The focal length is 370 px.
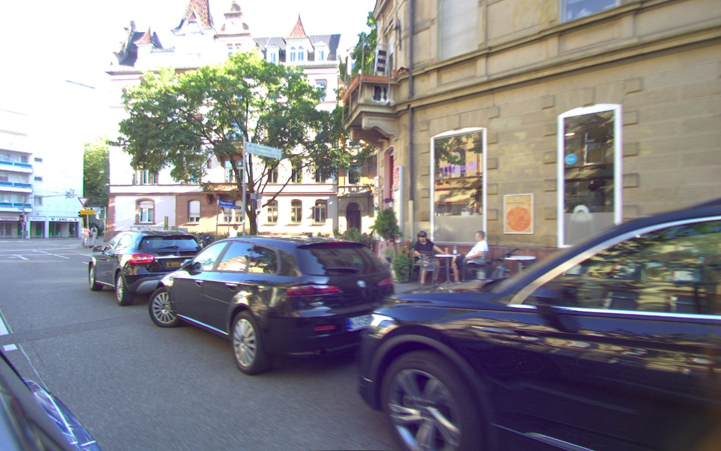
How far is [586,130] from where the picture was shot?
9.98 m

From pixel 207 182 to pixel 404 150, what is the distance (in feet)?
103

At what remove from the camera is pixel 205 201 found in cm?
3702

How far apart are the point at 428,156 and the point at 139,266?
7198 mm

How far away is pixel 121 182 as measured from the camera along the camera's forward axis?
1505 inches

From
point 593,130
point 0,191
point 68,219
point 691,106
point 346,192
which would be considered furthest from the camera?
point 68,219

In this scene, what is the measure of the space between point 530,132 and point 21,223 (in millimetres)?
62224

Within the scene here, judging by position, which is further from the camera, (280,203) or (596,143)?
(280,203)

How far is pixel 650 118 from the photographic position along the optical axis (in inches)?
275

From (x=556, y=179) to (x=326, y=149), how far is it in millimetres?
16196

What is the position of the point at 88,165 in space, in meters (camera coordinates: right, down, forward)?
(-47.46, -10.17, 66.77)

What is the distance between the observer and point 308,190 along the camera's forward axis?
36.5m

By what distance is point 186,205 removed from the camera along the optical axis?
37.5m

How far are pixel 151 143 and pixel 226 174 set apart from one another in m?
20.2

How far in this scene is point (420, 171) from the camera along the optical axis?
1011 centimetres

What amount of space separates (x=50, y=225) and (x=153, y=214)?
122ft

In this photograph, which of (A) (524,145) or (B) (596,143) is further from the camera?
(B) (596,143)

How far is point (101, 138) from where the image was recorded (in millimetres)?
66826

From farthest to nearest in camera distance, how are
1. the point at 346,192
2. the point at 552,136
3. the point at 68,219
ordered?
the point at 68,219 > the point at 346,192 > the point at 552,136

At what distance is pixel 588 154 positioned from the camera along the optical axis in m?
10.7

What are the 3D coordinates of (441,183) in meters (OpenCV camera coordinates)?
(2.46, -1.13, 10.59)

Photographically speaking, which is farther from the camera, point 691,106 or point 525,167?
point 525,167

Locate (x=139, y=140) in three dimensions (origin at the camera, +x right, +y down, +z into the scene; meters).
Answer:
(-12.92, -4.88, 22.53)
